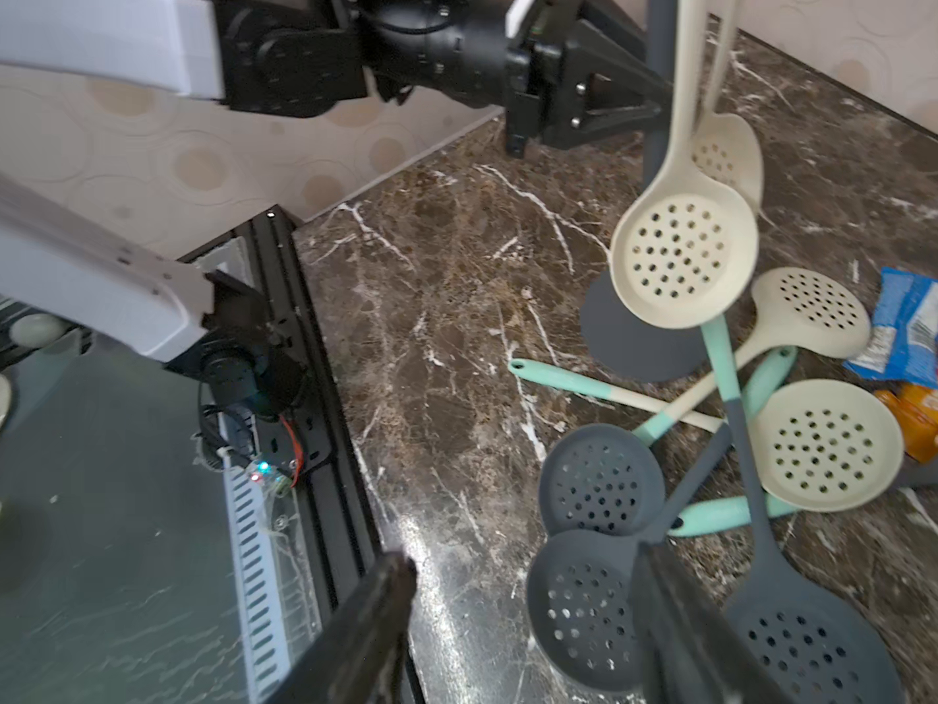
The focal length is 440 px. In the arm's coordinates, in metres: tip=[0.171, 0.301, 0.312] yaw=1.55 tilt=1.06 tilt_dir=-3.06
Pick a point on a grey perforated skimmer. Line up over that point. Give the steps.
Grey perforated skimmer: pixel (581, 598)
Where the gripper would land: (596, 613)
Error right in the image ~ -0.009 m
Error up in the image ~ 0.009 m
Image right, in the arm's axes = (cos(yaw), sin(yaw)) = (cos(1.55), sin(1.55)) = (0.021, 1.000)
Image up, in the arm's axes = (-sin(yaw), cos(yaw)) = (-1.000, 0.021)
Move = error right * image right + error up * image up = -0.009 * (0.021, 1.000) + 0.009 * (-1.000, 0.021) = (-0.009, -0.009) m
Target = tip + move = (0.171, 0.301) + (-0.009, -0.009) = (0.162, 0.292) m
Distance to move = sqrt((-0.009)**2 + (-0.009)**2) = 0.013 m
Lined up already (within 0.02 m)? 0.013 < 0.02, so yes
